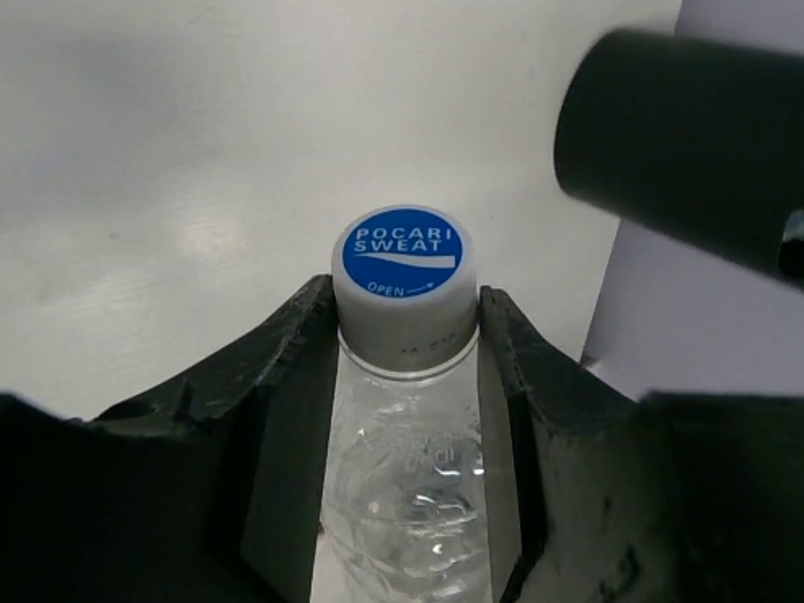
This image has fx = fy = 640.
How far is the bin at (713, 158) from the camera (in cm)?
53.7
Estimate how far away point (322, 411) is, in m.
0.121
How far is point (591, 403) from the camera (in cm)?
7.8
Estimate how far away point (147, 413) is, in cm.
7.2
